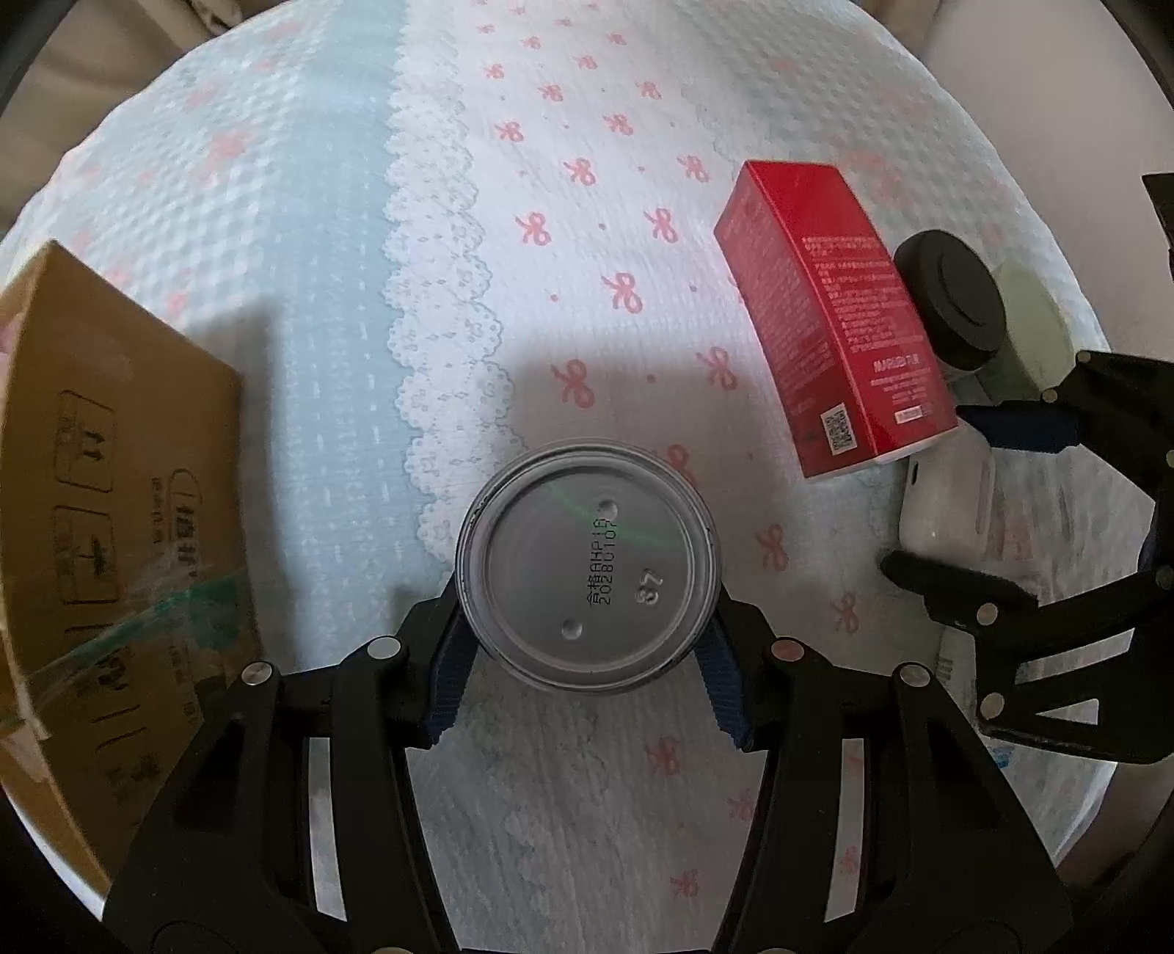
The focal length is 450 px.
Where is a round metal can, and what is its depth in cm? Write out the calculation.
Location: (588, 564)
Edge pixels: (456, 566), (720, 566)
Span in pixels = 720 − 456 = 264 px
Physical span ≈ 5.2 cm
Depth = focal length × physical span / span in pixels = 450 × 5.2 / 264 = 8.9 cm
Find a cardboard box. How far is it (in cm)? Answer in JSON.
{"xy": [845, 346], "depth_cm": 9.8}
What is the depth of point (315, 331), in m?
0.123
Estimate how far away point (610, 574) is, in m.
0.084
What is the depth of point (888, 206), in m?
0.150
